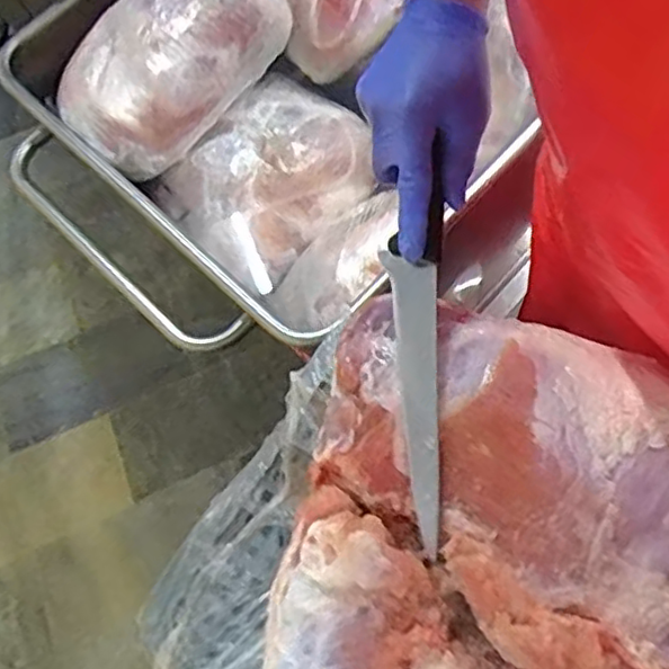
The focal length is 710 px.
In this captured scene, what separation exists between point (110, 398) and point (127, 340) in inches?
4.98

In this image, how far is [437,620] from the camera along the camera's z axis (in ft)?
1.45

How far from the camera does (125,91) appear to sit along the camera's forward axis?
35.95 inches

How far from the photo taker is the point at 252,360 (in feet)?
4.92

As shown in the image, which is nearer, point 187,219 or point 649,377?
point 649,377

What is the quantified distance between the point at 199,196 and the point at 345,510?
0.70 metres

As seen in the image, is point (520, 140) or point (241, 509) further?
point (520, 140)

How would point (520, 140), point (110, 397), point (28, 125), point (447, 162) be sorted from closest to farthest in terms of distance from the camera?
1. point (447, 162)
2. point (520, 140)
3. point (110, 397)
4. point (28, 125)

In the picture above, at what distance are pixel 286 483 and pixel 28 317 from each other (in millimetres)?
1161

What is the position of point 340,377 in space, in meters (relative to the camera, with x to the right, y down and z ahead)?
(0.005, 0.030, 0.503)

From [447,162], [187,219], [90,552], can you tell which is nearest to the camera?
[447,162]

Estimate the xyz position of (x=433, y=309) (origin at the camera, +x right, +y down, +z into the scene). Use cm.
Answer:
(6.8, -1.8, 48.1)

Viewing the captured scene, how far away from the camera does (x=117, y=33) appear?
35.94 inches

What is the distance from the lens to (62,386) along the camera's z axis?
5.091 ft

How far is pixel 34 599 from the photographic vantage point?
55.47 inches

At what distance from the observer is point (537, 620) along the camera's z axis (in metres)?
0.43

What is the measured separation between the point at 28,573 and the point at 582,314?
1.22 meters

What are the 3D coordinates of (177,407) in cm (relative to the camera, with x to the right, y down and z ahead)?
(-31.1, 14.3, 147.7)

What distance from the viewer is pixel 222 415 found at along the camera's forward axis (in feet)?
4.82

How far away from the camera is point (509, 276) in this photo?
1.16 metres

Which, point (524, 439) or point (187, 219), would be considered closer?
point (524, 439)

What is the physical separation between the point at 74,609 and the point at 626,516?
117.1 centimetres

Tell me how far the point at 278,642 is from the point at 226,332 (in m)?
0.44
